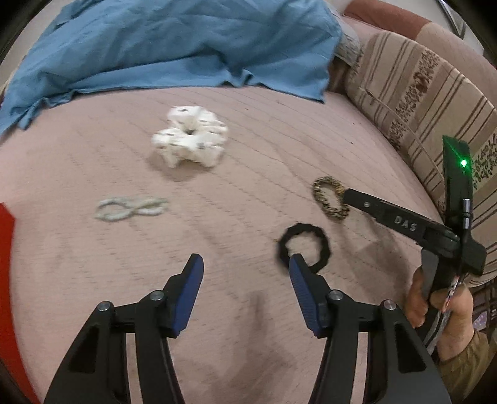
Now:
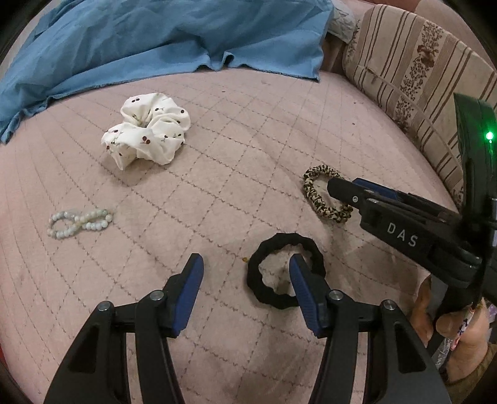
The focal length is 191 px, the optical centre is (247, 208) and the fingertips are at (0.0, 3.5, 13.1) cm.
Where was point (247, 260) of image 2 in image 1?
[276, 240]
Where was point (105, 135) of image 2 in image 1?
[157, 136]
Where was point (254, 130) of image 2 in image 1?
[274, 145]
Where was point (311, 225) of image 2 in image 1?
[320, 219]
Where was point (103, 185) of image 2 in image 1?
[152, 178]
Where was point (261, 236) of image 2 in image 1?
[285, 225]
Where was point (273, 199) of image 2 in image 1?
[292, 199]
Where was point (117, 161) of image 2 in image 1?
[170, 159]
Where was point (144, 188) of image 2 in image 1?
[192, 184]
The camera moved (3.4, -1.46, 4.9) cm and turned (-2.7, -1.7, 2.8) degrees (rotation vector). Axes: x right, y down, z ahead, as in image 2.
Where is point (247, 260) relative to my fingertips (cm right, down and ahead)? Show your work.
In image 1: (276, 240)
Lens distortion: small
With the camera's turn undone = (276, 240) rotated by (2.7, 1.7, -2.8) degrees = (283, 229)
Parallax in x = 283 − 247 = 36 px
Pixels from centre = 283 − 247 = 36 px
Depth = (focal length × move right − pixels from centre × move ahead) ÷ parallax = (191 × 3.4 − 36 × 4.9) ÷ 36 = (649.4 − 176.4) ÷ 36 = 473 ÷ 36 = 13.1 cm
Right of the camera = (x − centre x) × depth ÷ focal length = (247 − 247) × 13.1 ÷ 191 = 0.0 cm
Down from the camera = (y − centre y) × depth ÷ focal length = (260 − 208) × 13.1 ÷ 191 = 3.6 cm
From the fingertips = (right, down, depth) − fingertips = (0.0, 3.6, 13.1) − (0.0, 3.5, 13.1) = (0.0, 0.1, 0.0) cm
If I closed now, would that point be between the fingertips? yes
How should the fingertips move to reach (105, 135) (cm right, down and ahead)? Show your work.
In image 1: (157, 136)
Lens distortion: too large to triangulate
Depth by eye ≈ 12.9 cm
Right of the camera ≈ -12.9 cm
Down from the camera ≈ -6.7 cm
From the fingertips = (right, down, depth) − fingertips = (-12.9, -6.7, 12.9) − (0.0, 3.5, 13.1) = (-12.9, -10.2, -0.2) cm
If I closed now, would that point be between the fingertips? no
